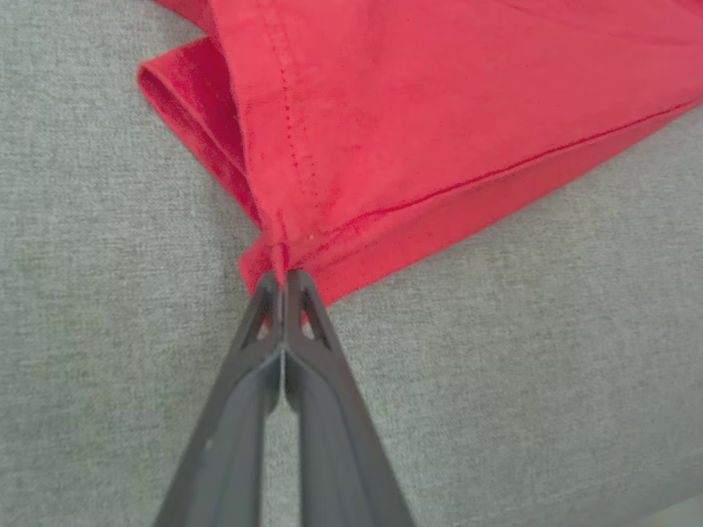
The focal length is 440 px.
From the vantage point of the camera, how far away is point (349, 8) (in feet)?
0.445

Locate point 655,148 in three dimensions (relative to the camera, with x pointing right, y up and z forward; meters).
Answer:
(0.126, 0.048, 0.199)

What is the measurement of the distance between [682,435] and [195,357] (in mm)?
180

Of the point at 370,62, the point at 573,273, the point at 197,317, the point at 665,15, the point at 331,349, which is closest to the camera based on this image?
the point at 331,349

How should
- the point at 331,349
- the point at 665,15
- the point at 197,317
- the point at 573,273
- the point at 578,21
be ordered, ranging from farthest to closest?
the point at 665,15
the point at 578,21
the point at 573,273
the point at 197,317
the point at 331,349

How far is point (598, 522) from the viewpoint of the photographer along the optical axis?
16.4 cm

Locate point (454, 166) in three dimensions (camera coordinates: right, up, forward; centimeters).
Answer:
(3.3, 3.2, 14.7)

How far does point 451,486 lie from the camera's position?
137mm

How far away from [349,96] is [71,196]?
85 millimetres

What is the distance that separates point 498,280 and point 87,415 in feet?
0.416

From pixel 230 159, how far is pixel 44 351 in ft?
0.225

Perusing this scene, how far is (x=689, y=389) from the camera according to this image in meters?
0.183

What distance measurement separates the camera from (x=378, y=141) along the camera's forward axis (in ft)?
0.446

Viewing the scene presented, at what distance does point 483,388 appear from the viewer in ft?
0.473

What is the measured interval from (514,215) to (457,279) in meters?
0.034

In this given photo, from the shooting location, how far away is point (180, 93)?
0.115m

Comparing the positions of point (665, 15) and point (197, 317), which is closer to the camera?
point (197, 317)

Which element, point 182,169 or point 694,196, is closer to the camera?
point 182,169

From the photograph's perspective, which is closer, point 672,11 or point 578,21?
point 578,21

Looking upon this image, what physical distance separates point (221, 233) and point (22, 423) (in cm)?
6.7

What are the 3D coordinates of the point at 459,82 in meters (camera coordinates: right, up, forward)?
(0.038, 0.064, 0.158)

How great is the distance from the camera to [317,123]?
121 mm

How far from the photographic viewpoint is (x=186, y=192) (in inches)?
4.51
